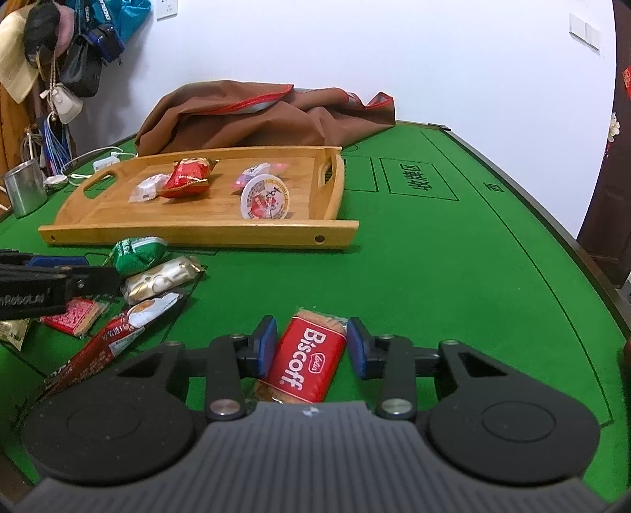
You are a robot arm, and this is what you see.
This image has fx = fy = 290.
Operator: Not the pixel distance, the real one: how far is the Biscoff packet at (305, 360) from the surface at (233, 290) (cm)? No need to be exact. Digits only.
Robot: 11
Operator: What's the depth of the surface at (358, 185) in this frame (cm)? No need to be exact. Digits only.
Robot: 39
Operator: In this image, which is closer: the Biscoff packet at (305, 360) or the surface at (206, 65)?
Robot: Biscoff packet at (305, 360)
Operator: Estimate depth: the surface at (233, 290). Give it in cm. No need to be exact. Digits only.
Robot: 22
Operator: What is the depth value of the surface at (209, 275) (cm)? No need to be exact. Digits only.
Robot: 23
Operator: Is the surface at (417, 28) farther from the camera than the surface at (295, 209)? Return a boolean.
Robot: true
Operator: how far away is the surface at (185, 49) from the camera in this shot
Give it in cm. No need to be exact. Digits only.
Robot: 75
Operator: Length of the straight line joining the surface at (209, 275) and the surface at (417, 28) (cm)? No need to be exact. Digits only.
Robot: 90
